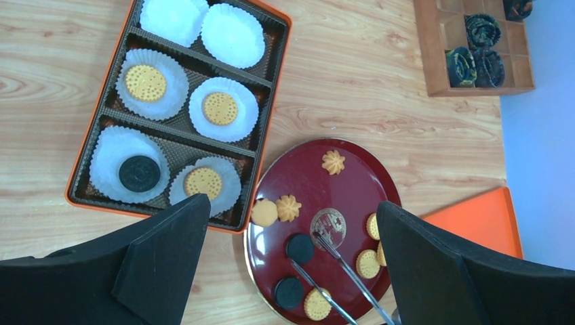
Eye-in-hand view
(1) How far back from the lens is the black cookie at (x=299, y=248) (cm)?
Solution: Approximately 45.2 centimeters
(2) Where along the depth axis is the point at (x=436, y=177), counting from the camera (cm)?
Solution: Approximately 61.8 centimeters
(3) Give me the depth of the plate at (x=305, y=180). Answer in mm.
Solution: Approximately 474 millimeters
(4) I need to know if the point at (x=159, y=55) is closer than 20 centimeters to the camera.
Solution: No
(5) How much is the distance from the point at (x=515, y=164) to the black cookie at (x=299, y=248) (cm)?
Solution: Approximately 69.4 centimeters
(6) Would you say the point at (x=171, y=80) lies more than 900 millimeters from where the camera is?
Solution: No
